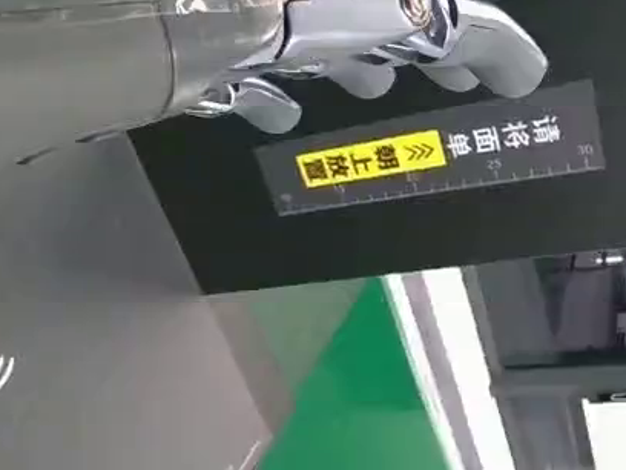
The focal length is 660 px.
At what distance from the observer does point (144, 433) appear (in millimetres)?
438

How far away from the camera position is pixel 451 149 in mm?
365

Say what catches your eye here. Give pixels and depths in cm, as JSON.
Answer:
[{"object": "black scanner column", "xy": [579, 146], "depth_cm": 33.5}]

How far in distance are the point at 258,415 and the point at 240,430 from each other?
28 mm

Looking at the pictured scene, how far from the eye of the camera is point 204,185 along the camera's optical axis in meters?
0.453

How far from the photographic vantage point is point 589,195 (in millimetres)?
343

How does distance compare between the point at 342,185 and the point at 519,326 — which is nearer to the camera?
the point at 342,185

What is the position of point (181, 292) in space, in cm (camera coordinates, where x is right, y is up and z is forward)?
(-9.4, -4.2, 48.9)

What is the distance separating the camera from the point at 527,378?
3028 mm

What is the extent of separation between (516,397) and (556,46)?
9.896ft

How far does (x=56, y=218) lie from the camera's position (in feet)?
1.318

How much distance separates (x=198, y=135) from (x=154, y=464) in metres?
0.218

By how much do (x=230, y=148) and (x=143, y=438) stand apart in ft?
0.645

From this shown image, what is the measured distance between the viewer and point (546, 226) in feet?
1.187

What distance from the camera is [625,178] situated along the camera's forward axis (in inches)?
13.05

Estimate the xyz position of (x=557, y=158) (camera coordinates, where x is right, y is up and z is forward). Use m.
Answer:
(0.131, 0.041, 0.342)

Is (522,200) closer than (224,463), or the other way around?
(522,200)
